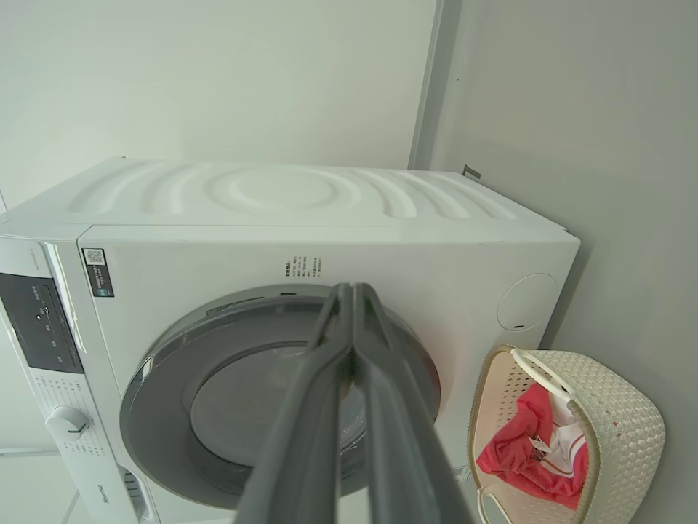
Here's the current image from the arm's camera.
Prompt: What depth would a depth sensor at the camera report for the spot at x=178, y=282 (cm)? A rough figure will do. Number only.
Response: 38

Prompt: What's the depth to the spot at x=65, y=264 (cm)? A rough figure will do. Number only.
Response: 35

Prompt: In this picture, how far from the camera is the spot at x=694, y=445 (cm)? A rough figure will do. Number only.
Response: 36

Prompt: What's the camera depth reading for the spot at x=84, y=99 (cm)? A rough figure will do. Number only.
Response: 73

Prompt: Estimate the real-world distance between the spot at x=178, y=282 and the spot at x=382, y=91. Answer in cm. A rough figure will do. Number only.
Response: 71

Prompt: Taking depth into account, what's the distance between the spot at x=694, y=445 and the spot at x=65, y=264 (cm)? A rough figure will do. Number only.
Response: 68

